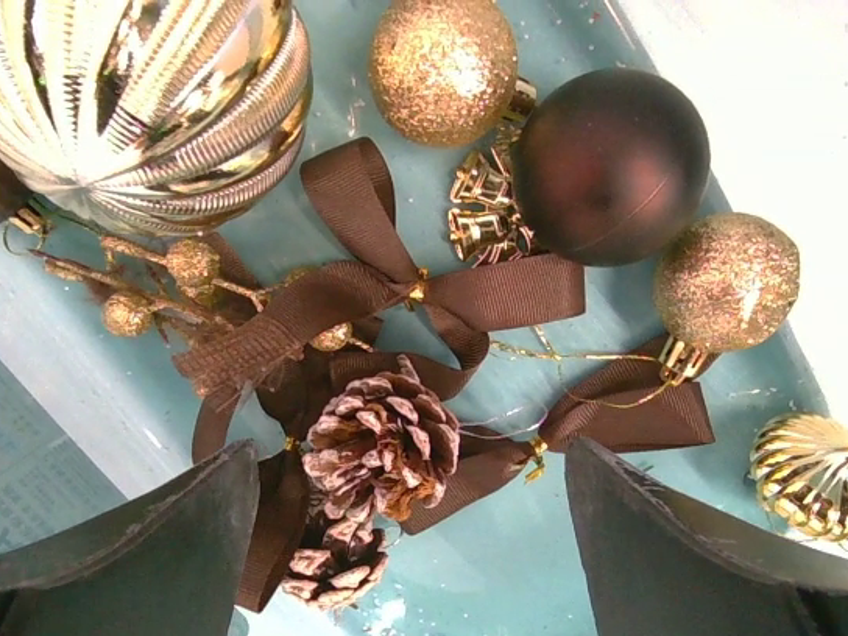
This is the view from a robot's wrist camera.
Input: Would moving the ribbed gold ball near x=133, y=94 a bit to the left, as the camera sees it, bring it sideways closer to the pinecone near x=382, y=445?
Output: No.
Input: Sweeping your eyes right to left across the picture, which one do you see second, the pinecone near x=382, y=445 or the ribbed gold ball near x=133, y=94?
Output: The ribbed gold ball.
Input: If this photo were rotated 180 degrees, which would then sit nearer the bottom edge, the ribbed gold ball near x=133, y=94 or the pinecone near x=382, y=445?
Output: The ribbed gold ball.
